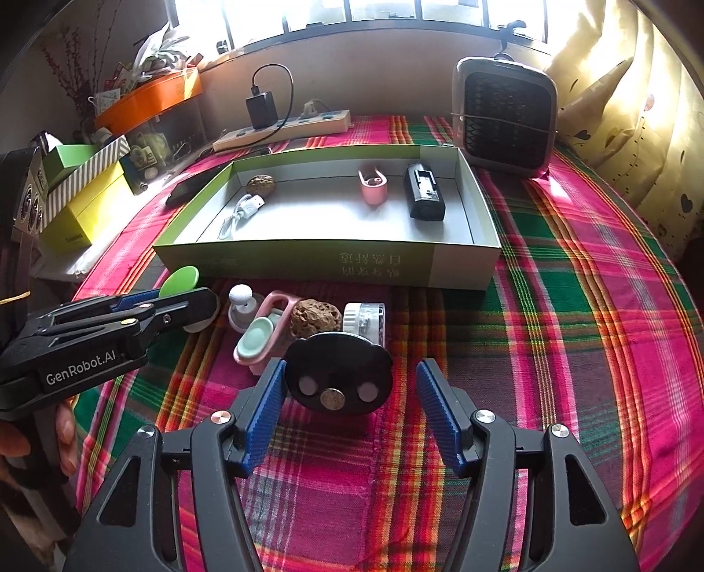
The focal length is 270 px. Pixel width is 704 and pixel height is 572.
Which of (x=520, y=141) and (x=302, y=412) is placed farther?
(x=520, y=141)

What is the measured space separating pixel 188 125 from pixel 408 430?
70.8cm

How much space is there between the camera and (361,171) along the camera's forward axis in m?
0.231

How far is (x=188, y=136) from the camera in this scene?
473 millimetres

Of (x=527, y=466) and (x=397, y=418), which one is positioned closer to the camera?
(x=527, y=466)

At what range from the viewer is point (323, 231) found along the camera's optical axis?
0.204 m

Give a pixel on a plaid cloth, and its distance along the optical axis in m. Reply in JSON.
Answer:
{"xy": [572, 308], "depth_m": 0.134}

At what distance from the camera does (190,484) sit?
0.095 meters

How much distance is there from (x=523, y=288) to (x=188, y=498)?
0.754ft

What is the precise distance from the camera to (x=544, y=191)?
0.223 m

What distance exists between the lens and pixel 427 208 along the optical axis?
18.8cm

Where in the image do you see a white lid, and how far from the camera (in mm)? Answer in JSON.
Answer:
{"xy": [352, 319], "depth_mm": 119}

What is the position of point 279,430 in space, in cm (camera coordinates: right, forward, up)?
(-3.4, 11.5, -6.5)

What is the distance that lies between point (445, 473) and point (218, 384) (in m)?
0.124

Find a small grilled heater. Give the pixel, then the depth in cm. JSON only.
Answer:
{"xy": [505, 117], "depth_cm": 19.5}

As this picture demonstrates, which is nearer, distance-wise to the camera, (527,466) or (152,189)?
(527,466)

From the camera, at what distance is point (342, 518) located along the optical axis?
0.086 metres

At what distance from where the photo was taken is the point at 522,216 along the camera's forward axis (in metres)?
0.198

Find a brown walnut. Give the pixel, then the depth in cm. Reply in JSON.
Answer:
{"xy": [316, 317], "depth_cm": 12.0}

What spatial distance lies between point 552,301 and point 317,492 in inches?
6.79

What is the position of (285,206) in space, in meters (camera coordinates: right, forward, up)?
(-0.059, 0.236, 0.081)
